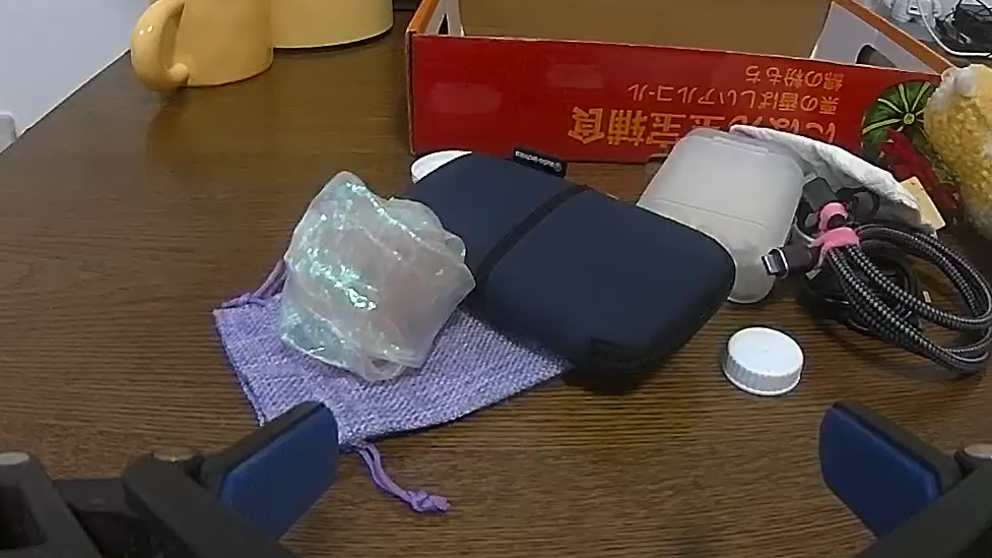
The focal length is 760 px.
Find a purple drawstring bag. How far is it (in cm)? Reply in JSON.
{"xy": [407, 385], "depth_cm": 24.8}
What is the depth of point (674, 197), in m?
0.31
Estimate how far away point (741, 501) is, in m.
0.22
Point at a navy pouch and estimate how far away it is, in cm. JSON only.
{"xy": [586, 264], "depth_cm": 26.7}
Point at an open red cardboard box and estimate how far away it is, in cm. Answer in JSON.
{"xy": [635, 112], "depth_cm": 40.9}
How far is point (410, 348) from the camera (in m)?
0.25
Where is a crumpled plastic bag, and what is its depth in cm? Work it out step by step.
Pixel: (373, 274)
Edges: (335, 368), (409, 201)
Apparent size = √((409 - 335)² + (368 - 201)²) = 183 px
Actual size ≈ 6.1 cm
Distance from the camera = focal length · actual size / apparent size = 760 · 6.1 / 183 = 25.3 cm
